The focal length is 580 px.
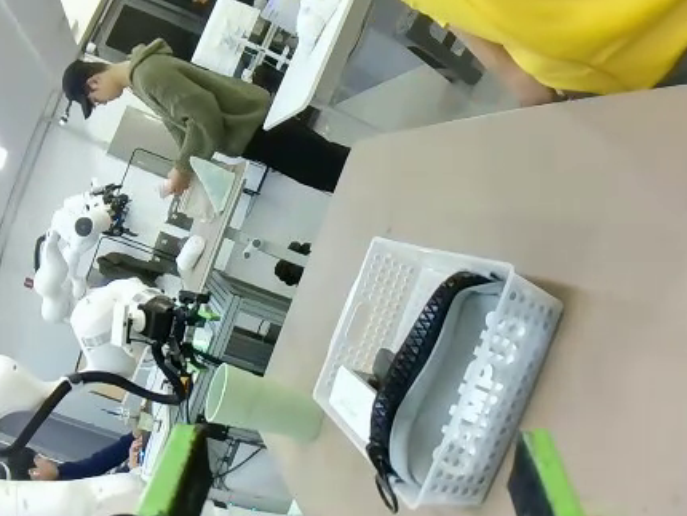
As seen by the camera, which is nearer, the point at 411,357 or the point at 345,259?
the point at 411,357

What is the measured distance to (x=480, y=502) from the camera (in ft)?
1.360

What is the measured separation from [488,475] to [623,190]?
9.12 inches

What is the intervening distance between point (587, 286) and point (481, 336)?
0.296ft

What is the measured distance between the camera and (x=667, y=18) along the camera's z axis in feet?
1.273

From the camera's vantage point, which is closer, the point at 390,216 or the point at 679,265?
the point at 679,265

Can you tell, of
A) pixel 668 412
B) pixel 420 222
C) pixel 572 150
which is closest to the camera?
pixel 668 412

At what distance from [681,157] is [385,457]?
0.296 m

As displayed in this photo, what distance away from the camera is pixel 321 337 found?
0.793m

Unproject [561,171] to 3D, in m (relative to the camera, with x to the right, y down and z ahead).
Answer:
(0.179, -0.071, 0.451)

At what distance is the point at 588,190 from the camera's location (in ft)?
1.365

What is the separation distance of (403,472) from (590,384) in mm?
147

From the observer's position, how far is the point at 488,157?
553 millimetres

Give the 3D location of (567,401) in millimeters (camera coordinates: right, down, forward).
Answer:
(157, 99, 377)

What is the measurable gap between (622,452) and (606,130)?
240 mm

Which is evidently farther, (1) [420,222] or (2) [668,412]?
(1) [420,222]

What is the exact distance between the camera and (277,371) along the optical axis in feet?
2.963

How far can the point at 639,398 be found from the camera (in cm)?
32.5

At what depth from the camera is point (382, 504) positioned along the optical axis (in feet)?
1.746

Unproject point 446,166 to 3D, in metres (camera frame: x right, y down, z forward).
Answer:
(0.113, -0.099, 0.623)

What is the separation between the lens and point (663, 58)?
417 mm

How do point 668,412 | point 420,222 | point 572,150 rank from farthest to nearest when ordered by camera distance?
point 420,222 → point 572,150 → point 668,412

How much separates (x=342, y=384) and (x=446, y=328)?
18.4 centimetres
